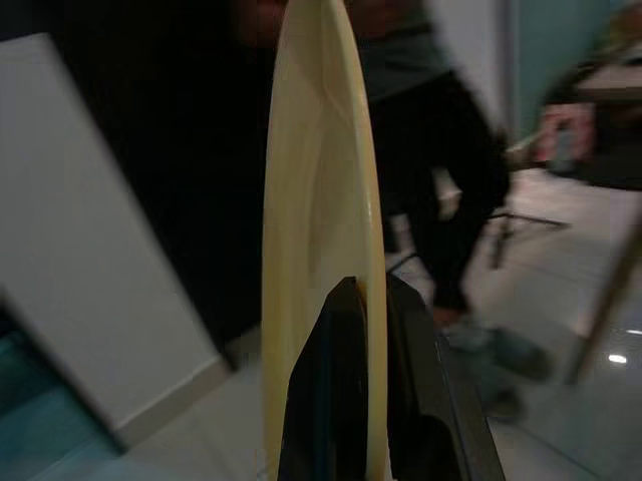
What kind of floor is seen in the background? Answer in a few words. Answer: A shiny, pale tiled floor
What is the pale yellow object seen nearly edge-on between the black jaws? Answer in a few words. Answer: A plate or shallow dish
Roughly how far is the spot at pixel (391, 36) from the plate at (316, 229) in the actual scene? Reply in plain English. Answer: The distance from the spot at pixel (391, 36) to the plate at (316, 229) is 31.9 inches.
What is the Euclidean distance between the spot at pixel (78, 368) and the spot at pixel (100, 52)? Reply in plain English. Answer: The 3D distance between the spot at pixel (78, 368) and the spot at pixel (100, 52) comes to 28.2 inches.
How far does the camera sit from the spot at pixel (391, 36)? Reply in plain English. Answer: Along the camera's viewing axis, the spot at pixel (391, 36) is 33.1 inches out.
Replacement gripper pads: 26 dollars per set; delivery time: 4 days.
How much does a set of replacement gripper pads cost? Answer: A set of replacement gripper pads costs 26 dollars.
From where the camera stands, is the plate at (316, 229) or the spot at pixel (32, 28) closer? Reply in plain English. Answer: Looking at the plate at (316, 229) and the spot at pixel (32, 28), what sits nearer the lens is the plate at (316, 229).
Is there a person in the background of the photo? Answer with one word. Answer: Yes
